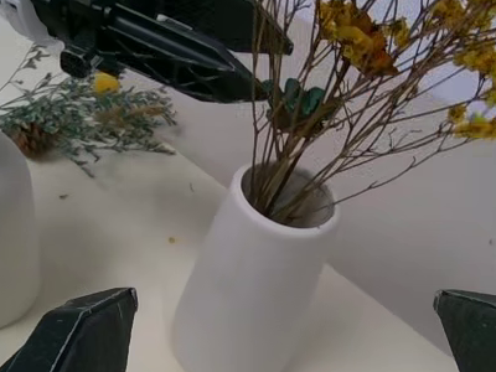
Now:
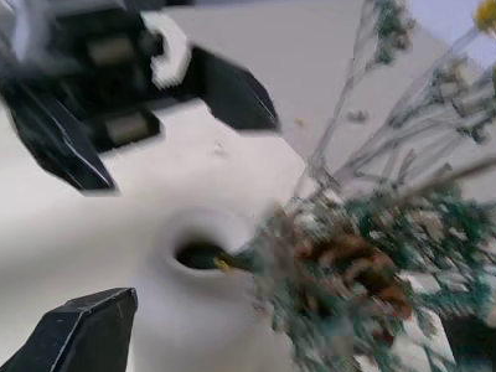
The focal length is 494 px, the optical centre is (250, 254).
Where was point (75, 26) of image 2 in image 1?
out of view
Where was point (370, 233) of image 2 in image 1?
moved
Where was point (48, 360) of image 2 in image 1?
on the gripper
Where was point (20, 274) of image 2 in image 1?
out of view
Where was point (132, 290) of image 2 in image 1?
on the gripper
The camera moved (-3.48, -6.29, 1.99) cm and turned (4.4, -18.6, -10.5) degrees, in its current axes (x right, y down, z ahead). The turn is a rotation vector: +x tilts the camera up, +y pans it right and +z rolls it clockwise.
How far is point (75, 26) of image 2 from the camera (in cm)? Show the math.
Same point in image 1: out of view, so can't triangulate
Depth: about 21.5 cm
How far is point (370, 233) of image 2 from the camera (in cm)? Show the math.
Same point in image 1: it moved, so can't triangulate
Depth: about 13.8 cm
